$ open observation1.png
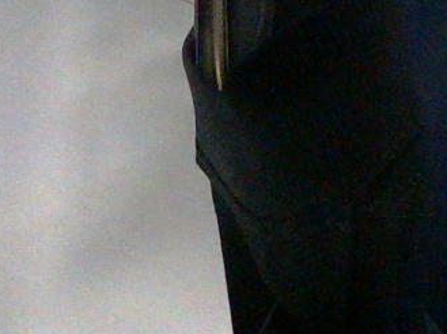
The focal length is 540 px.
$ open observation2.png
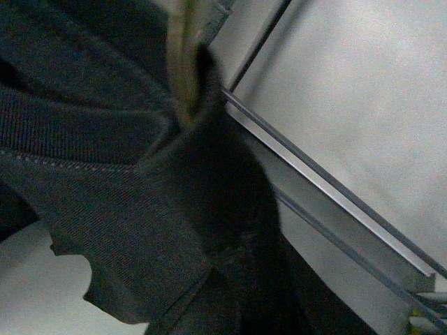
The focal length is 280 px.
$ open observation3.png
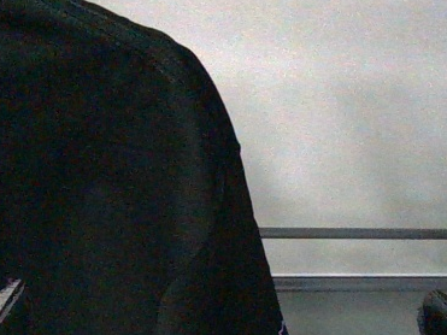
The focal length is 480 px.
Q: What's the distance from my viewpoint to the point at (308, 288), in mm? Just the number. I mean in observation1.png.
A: 68
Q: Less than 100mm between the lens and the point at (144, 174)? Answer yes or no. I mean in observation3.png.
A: No
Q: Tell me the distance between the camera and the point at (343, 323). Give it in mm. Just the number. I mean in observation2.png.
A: 58
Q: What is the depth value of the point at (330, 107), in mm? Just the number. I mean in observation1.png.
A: 62
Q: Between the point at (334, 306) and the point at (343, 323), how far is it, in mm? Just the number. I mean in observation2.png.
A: 4
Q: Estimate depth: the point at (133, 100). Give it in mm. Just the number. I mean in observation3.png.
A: 217
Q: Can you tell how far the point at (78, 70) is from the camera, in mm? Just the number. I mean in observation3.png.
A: 208
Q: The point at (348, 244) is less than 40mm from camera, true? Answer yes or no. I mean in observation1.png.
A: No
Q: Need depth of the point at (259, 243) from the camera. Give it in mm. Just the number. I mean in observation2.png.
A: 78
